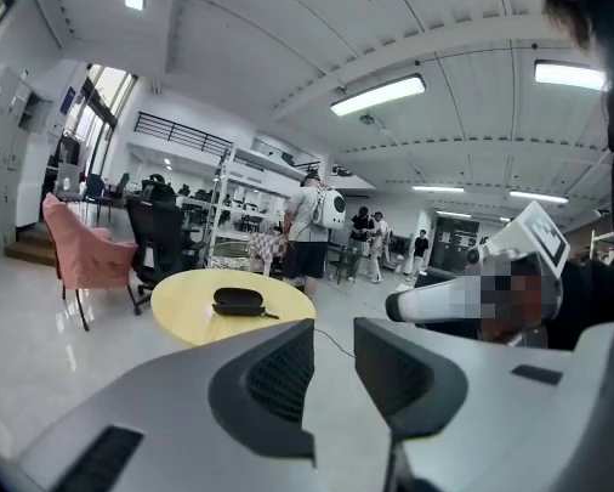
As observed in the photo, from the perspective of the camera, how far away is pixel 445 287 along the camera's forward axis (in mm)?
112

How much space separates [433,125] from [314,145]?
2303 mm

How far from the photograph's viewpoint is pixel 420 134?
7.507 ft

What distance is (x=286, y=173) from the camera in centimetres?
308.8

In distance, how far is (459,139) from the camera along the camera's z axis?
197.9 centimetres

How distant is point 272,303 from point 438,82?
8.318ft

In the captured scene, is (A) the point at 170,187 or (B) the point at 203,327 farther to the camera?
(A) the point at 170,187

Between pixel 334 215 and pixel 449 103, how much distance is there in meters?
2.037

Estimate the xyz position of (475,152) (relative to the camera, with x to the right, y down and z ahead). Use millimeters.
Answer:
(2732, -1514, 2027)

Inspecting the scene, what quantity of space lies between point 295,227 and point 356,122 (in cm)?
214.4

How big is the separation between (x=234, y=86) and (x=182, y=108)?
5347 mm

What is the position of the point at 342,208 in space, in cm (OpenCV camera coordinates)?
(38.9, -41.2, 194.0)

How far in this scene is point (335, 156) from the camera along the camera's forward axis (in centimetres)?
383.9

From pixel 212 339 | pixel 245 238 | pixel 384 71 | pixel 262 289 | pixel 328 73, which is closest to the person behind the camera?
pixel 212 339

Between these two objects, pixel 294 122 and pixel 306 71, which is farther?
pixel 294 122

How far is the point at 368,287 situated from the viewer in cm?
364.8

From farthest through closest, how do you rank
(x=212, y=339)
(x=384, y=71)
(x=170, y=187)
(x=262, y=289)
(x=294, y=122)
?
(x=294, y=122) > (x=384, y=71) > (x=170, y=187) > (x=262, y=289) > (x=212, y=339)

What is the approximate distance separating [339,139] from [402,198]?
2946 mm

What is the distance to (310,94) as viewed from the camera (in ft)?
6.478

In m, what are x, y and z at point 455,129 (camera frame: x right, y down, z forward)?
(2.117, -1.677, 1.813)

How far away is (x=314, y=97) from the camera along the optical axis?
195.9cm

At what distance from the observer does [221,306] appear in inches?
20.35
